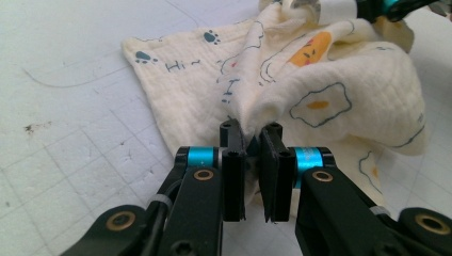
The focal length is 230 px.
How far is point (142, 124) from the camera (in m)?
0.145
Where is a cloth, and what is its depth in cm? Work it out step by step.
Pixel: (262, 70)
Opposite edges: (124, 51), (424, 125)
Size in the image = sqrt((424 - 124)^2 + (125 - 51)^2) = 309 px
Physical size ≈ 20.1 cm
Depth = focal length * physical size / size in the image = 230 * 20.1 / 309 = 15.0 cm
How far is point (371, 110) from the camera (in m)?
0.107
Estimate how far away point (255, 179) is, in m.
0.099
